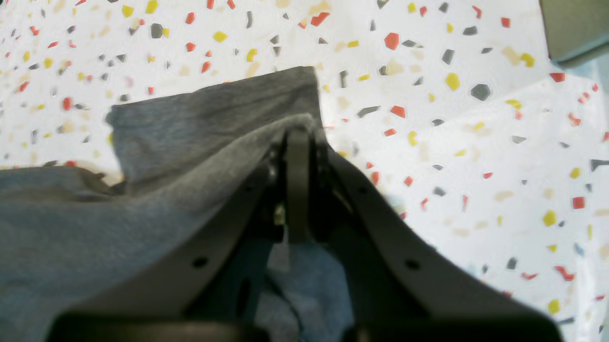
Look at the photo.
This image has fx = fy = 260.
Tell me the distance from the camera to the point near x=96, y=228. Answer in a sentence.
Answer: The point near x=96, y=228 sits about 20.4 centimeters away.
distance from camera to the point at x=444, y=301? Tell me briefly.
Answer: Approximately 4.8 centimeters.
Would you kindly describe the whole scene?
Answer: A piece of dark grey-blue fabric lies crumpled and partly folded on a pale surface speckled with red, yellow and grey chips. A black gripper reaches in from the bottom of the picture over the cloth. Part of a greenish-beige object is visible in the top right corner.
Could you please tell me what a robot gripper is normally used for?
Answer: Grasping and holding objects
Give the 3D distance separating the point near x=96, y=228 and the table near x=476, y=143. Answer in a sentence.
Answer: I get 31.2 centimeters.
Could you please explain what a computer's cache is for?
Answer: A cache keeps frequently used data close at hand so it can be accessed more quickly.
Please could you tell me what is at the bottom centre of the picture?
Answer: It is a black gripper.
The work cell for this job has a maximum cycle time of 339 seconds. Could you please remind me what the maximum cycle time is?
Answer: 339 seconds
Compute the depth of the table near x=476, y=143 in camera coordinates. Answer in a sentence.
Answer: Its depth is about 21.1 centimeters.
